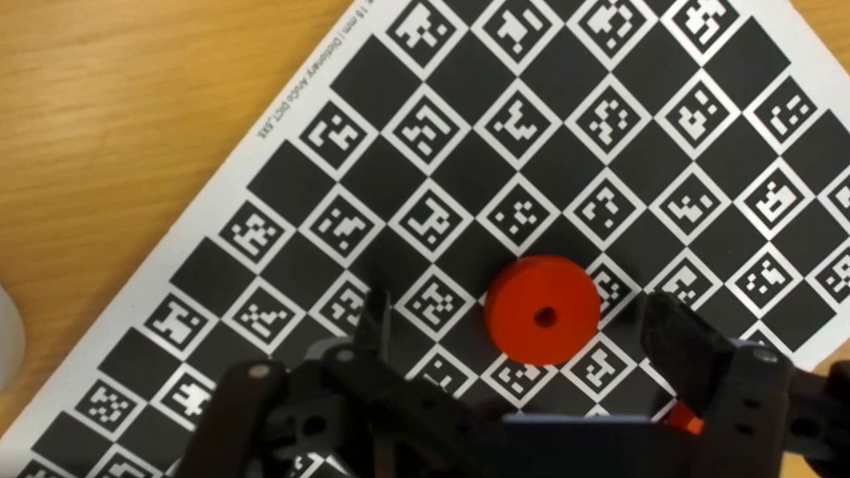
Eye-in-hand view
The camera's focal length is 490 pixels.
### Is the orange-red disc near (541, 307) narrow enough to fit between fingers with a 3 inches opening?
Yes

### If the checkered board near (609, 133) were picked up and set down at the white cup, which way would it have moved across the image: left or right?
Left

### Does the white cup appear to the left or to the right of the orange-red disc in the frame?
Left

### If you start at the white cup and move toward the checkered board near (609, 133) in the picture, do you go down or up?
Up

### To reach the orange-red disc in this image, which way should the checkered board near (609, 133) go vertically?
Down

